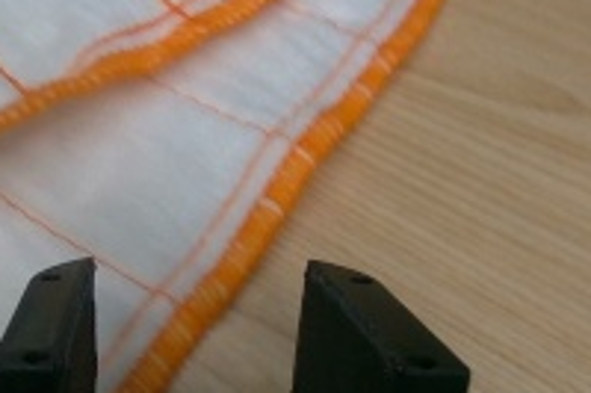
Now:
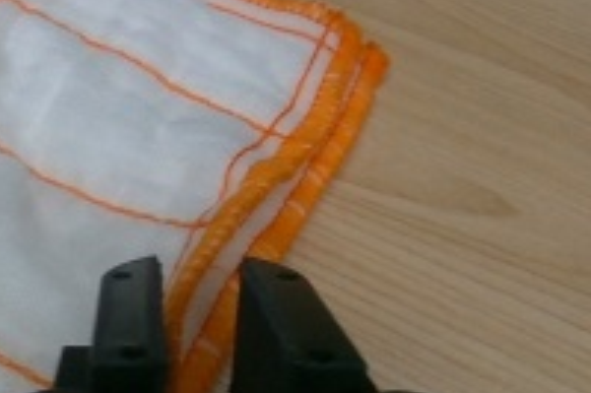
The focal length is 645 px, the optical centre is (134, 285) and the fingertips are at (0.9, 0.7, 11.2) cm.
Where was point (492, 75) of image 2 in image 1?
out of view
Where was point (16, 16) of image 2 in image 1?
out of view
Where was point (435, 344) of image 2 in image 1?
[498, 226]
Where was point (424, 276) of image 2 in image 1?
[489, 163]
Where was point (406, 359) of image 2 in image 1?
[470, 238]
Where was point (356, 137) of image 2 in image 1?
[424, 35]
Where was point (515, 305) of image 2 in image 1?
[583, 197]
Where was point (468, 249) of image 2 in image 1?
[536, 142]
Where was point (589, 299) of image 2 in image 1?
out of view
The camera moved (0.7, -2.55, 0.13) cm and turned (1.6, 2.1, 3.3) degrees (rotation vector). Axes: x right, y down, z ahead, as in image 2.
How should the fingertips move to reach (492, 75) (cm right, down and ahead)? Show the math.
In image 1: out of view, so can't triangulate
Estimated depth ≈ 18.2 cm
Right of the camera = (x - centre x) * depth / focal length = (492 - 134) * 18.2 / 645 = 10.1 cm
Down from the camera = (y - centre y) * depth / focal length = (75 - 285) * 18.2 / 645 = -5.9 cm
Offset = (right, down, depth) - fingertips = (10.1, -5.9, 18.2) - (0.9, 0.7, 11.2) = (9.2, -6.6, 7.0) cm
Is that point where the fingertips would close? no
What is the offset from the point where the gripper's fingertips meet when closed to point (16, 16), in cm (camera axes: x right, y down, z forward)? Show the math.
In image 1: out of view, so can't triangulate
Estimated depth ≈ 18.4 cm
Right of the camera = (x - centre x) * depth / focal length = (16 - 134) * 18.4 / 645 = -3.4 cm
Down from the camera = (y - centre y) * depth / focal length = (16 - 285) * 18.4 / 645 = -7.7 cm
Offset = (right, down, depth) - fingertips = (-3.4, -7.7, 18.4) - (0.9, 0.7, 11.2) = (-4.3, -8.4, 7.2) cm
Is that point where the fingertips would close? no
